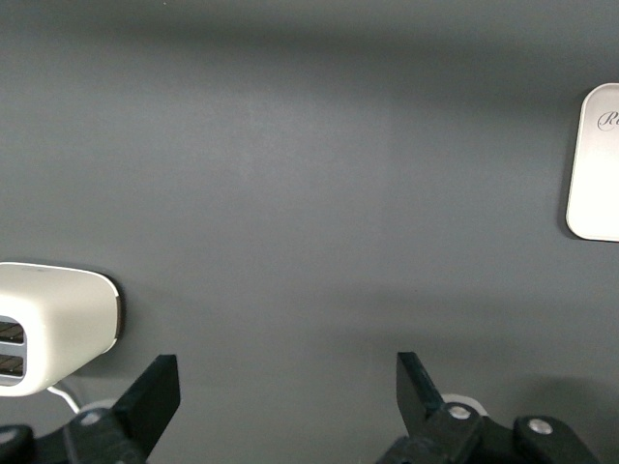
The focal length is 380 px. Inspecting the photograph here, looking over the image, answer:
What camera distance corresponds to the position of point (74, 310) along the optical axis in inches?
19.49

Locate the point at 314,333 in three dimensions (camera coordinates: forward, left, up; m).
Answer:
(0.594, -0.004, -0.155)

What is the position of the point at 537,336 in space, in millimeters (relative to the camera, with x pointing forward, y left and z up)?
(574, -347, -156)

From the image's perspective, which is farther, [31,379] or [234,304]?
[234,304]

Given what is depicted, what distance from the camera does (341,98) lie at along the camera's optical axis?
1.817ft

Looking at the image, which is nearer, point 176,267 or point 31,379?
point 31,379

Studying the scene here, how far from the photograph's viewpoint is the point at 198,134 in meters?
0.571

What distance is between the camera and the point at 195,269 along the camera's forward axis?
594mm

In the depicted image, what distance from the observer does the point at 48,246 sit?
60.4 cm

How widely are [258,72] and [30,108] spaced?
0.365m

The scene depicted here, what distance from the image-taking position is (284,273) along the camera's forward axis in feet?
1.924

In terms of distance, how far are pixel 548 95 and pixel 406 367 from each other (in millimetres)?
565

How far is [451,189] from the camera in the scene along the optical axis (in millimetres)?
559

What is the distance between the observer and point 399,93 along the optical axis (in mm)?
548

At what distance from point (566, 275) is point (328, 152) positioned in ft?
1.331

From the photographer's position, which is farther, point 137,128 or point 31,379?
point 137,128

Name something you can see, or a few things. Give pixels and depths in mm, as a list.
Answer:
- white appliance [48, 324]: 451 mm

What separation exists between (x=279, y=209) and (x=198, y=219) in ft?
0.419
